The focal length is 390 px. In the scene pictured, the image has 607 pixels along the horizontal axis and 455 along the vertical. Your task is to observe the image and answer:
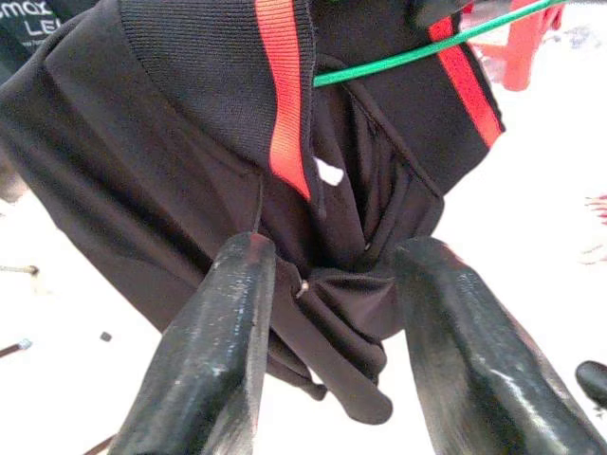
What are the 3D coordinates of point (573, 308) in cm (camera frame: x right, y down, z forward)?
(55.5, 17.3, 79.2)

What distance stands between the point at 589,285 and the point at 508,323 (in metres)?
0.94

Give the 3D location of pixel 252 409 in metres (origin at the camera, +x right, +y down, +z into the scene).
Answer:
(-0.009, 0.030, 0.062)

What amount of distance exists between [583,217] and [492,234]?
7.97 inches

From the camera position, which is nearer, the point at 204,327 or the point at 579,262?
the point at 204,327

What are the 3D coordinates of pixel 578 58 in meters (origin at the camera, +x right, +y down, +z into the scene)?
(0.739, -0.456, 1.039)

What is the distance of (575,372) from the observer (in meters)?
0.74

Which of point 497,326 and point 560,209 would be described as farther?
point 560,209

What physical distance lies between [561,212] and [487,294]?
989mm

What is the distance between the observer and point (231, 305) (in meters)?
0.06

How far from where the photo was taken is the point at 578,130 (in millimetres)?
951

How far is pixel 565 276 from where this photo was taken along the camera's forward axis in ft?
2.70

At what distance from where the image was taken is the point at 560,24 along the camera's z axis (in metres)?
1.09

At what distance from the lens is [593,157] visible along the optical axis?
91.6 centimetres

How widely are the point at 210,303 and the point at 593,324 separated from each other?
0.95m

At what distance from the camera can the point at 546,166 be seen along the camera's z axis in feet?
3.05

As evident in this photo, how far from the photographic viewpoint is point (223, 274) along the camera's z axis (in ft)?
0.23

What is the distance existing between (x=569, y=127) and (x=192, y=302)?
1154 mm

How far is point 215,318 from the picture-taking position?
0.06m

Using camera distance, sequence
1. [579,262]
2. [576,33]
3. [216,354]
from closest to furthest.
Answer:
[216,354] < [579,262] < [576,33]

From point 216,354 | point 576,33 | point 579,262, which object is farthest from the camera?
point 576,33

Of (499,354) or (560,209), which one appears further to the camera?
(560,209)

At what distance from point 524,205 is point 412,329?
959 millimetres
